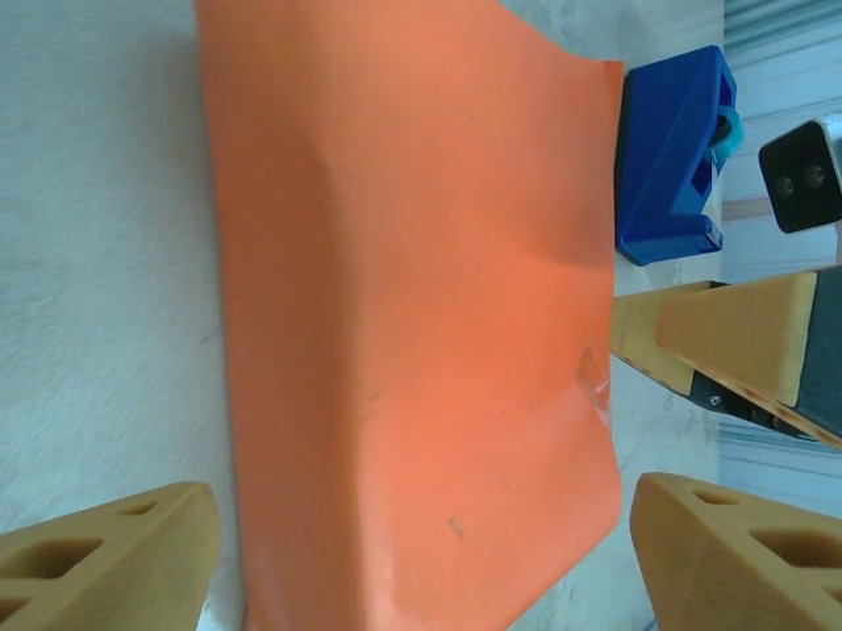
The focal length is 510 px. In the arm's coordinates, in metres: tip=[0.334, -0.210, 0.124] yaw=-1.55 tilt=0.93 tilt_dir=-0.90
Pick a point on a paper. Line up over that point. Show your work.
Paper: at (408, 329)
Where the gripper would land: (180, 427)
Gap right in the image ≈ 0.030 m
Gap up in the image ≈ 0.031 m
Image right, in the arm's axes = (cos(yaw), sin(yaw)) = (cos(-1.55), sin(-1.55)) = (0.021, -1.000)
Image up, in the arm's axes = (-sin(yaw), cos(yaw)) = (1.000, 0.021)
Move = gap right × image right + gap up × image up = 0.030 × (0.021, -1.000) + 0.031 × (1.000, 0.021) = (0.032, -0.029) m
New position = tip + move = (0.334, -0.210) + (0.032, -0.029) = (0.366, -0.239) m
Distance to move = √(0.032² + (-0.029)²) = 0.043 m
Lined up to begin with (within 0.02 m)? 0.043 ≥ 0.02, so no
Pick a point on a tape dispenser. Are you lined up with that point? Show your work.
Tape dispenser: at (670, 159)
Where the gripper would land: (180, 427)
Gap right in the image ≈ 0.324 m
Gap up in the image ≈ 0.161 m
Image right, in the arm's axes = (cos(yaw), sin(yaw)) = (cos(-1.55), sin(-1.55)) = (0.021, -1.000)
Image up, in the arm's axes = (-sin(yaw), cos(yaw)) = (1.000, 0.021)
Move = gap right × image right + gap up × image up = 0.324 × (0.021, -1.000) + 0.161 × (1.000, 0.021) = (0.168, -0.321) m
New position = tip + move = (0.334, -0.210) + (0.168, -0.321) = (0.502, -0.531) m
Distance to move = √(0.168² + (-0.321)²) = 0.362 m
Lined up (within 0.02 m)? 0.362 ≥ 0.02, so no
